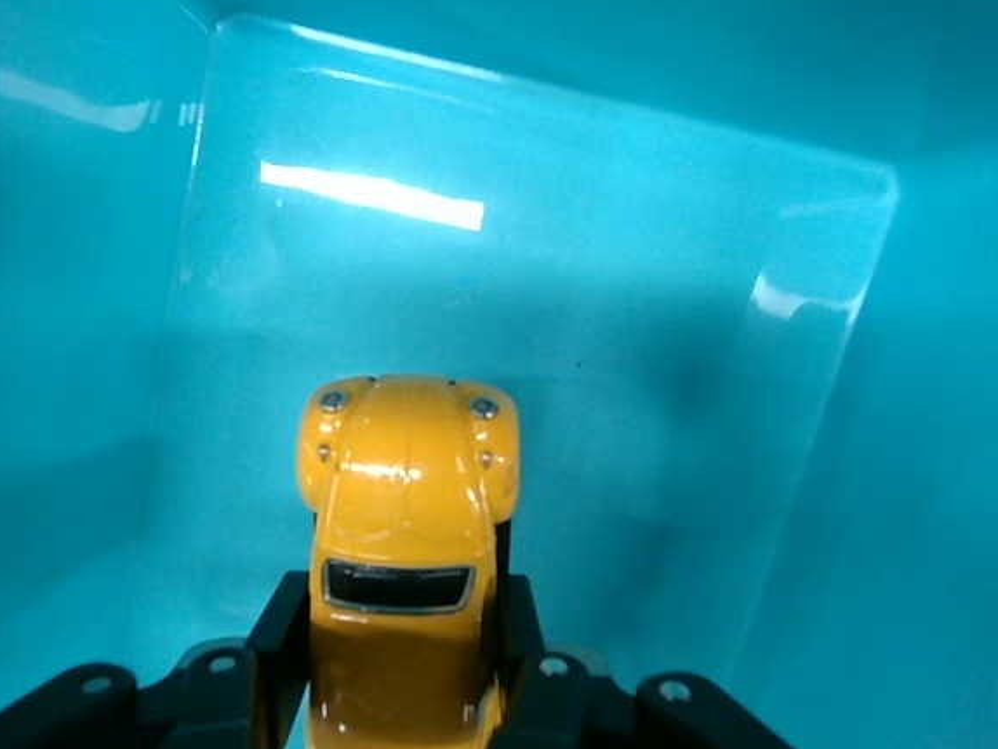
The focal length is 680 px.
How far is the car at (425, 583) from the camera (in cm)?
13.7
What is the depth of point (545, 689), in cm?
11.1
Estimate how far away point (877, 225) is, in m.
0.214
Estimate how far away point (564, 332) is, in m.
0.223
